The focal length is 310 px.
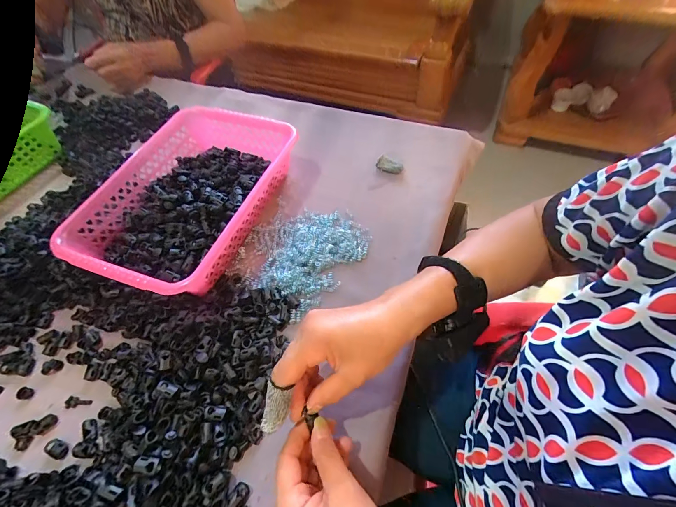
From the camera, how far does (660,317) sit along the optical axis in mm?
177

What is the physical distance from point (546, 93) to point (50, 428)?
1.580m

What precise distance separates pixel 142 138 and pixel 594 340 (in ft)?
2.457

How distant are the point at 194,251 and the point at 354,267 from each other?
20.4 cm

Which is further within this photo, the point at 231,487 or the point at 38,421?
the point at 38,421

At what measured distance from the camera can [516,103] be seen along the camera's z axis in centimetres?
112.6

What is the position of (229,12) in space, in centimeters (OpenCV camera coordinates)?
(-30.1, -66.6, 87.0)

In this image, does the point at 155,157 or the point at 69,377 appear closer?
the point at 69,377

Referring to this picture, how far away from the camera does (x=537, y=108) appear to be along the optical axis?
123.4cm

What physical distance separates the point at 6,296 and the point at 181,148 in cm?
31.1

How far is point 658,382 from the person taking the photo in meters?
0.173

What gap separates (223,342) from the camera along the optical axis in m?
0.355

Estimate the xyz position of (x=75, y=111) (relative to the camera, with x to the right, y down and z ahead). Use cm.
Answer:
(-56.3, -30.6, 67.7)

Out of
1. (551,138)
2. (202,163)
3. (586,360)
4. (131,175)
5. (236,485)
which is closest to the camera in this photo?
(586,360)

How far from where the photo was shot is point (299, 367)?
0.810 feet

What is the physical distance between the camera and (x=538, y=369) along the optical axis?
23.4 centimetres

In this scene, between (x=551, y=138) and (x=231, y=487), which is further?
(x=551, y=138)

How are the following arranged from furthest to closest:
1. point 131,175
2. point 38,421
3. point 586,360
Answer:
point 131,175, point 38,421, point 586,360

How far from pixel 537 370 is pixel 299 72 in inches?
59.34

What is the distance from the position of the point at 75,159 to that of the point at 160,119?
17.0 cm

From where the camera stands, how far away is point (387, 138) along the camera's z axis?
57.8 centimetres

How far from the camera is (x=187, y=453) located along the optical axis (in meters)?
0.290

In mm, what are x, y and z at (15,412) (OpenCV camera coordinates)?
(-357, 176, 349)
